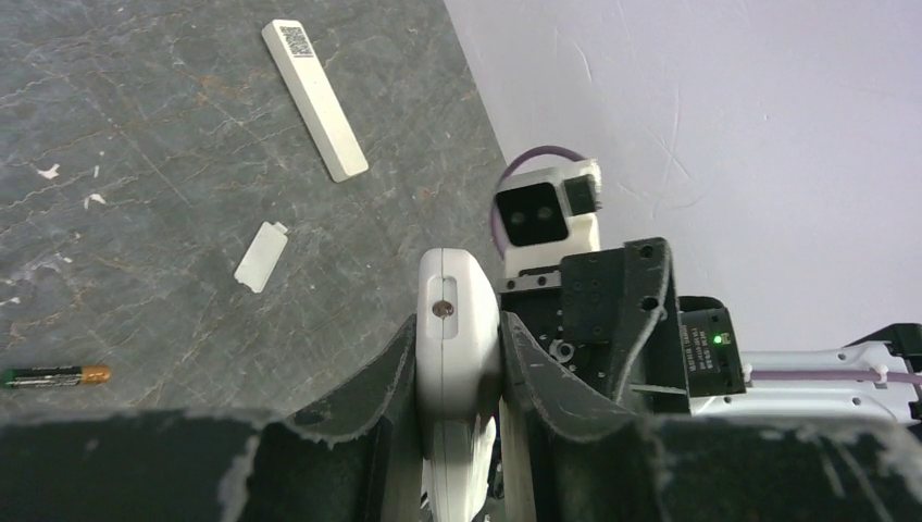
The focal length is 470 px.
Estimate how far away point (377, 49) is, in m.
0.557
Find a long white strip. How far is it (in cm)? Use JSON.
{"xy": [299, 64], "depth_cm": 42.0}
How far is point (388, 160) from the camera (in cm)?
52.4
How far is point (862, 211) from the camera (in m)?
0.623
